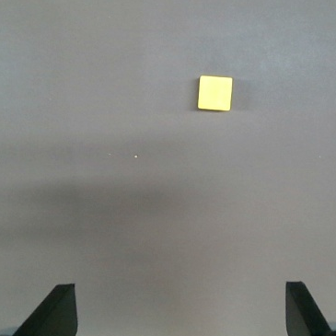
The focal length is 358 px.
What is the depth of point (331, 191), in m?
0.62
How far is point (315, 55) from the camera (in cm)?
57.4
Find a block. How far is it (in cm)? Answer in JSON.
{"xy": [216, 93], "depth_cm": 54.9}
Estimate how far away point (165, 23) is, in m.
0.57
